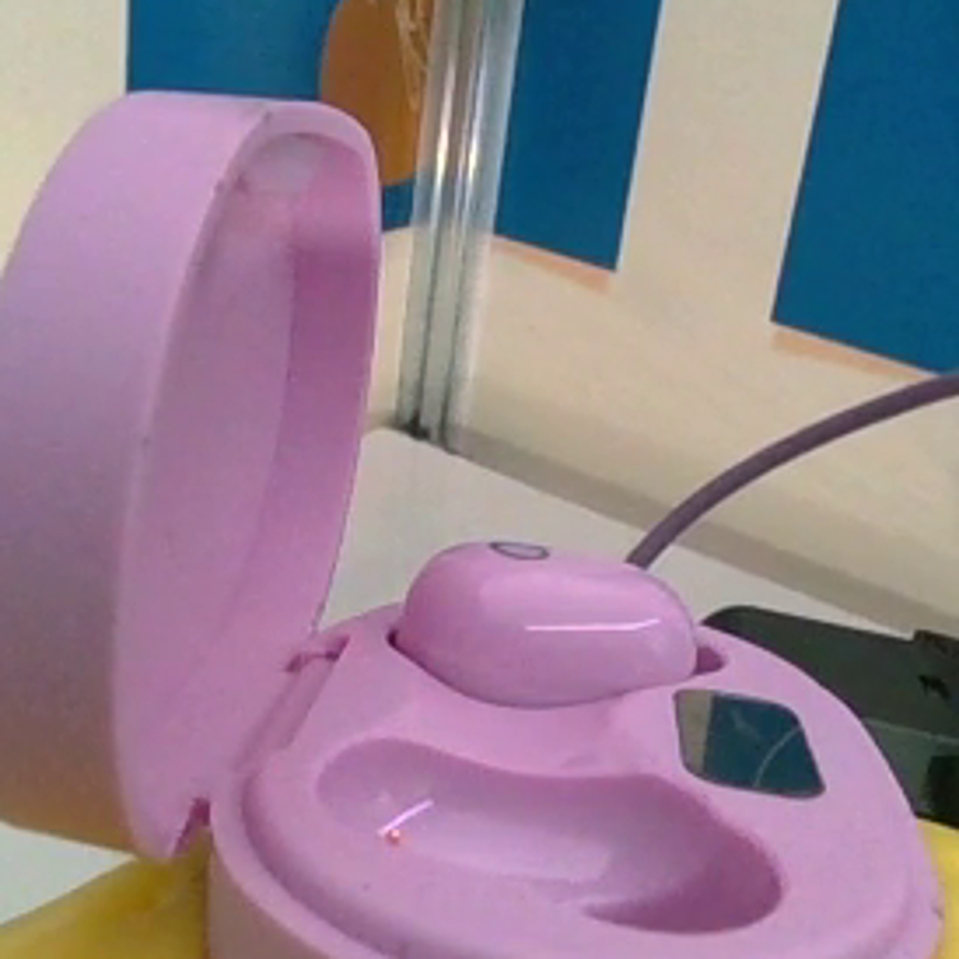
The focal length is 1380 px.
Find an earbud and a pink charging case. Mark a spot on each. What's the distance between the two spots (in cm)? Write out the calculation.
Earbud: at (519, 621), depth ≈ 9.3 cm
Pink charging case: at (449, 936), depth ≈ 6.6 cm
Offset across the image ≈ 1.1 cm
Depth offset = 9.3 - 6.6 = 2.7 cm
Total distance = √(offset across the image² + depth offset²) = √(1.1² + 2.7²) = 2.9 cm
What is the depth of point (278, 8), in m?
0.76
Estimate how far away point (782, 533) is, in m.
0.88
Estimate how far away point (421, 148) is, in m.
0.92
